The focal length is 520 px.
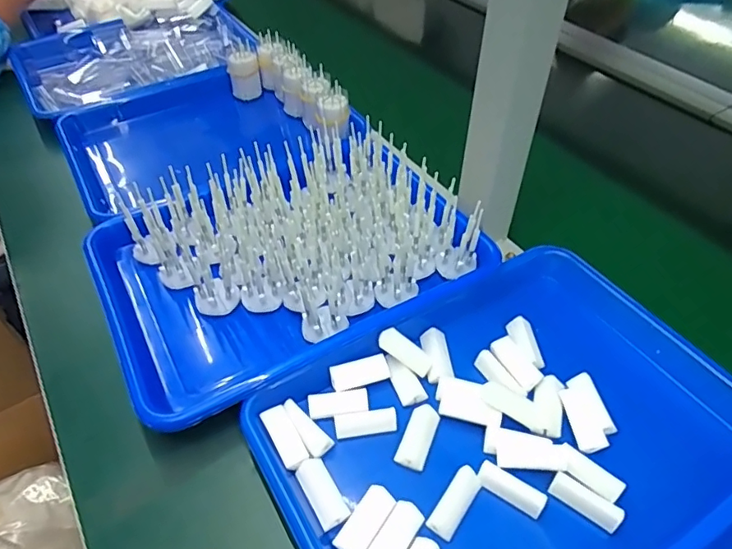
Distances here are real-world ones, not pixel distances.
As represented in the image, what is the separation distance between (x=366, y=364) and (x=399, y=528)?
0.124m

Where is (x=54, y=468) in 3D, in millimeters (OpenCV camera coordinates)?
(-387, 240, 651)

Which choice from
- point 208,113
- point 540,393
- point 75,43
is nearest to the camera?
point 540,393

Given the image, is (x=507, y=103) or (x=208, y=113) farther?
(x=208, y=113)

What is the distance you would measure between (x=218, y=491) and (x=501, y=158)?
0.352 meters

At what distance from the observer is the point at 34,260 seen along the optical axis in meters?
0.552

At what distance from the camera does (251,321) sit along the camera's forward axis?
46.2cm

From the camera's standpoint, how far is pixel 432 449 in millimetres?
379

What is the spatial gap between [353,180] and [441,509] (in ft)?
1.133

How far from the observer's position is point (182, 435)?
0.397 meters

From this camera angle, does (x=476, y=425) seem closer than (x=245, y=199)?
Yes

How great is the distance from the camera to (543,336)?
484 mm

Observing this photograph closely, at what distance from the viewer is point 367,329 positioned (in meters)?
0.419

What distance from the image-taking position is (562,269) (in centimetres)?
48.0

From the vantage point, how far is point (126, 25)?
2.782 ft

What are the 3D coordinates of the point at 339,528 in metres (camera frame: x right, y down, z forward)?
(-0.017, 0.166, 0.342)

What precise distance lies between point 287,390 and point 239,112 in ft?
1.575

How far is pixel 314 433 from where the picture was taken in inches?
14.92

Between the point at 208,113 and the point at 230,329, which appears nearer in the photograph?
the point at 230,329

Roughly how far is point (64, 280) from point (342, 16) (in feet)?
2.823

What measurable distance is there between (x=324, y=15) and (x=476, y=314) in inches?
36.21

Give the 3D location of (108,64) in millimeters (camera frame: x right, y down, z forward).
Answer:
(-360, -294, 735)

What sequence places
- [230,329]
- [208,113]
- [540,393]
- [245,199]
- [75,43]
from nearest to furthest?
[540,393], [230,329], [245,199], [208,113], [75,43]
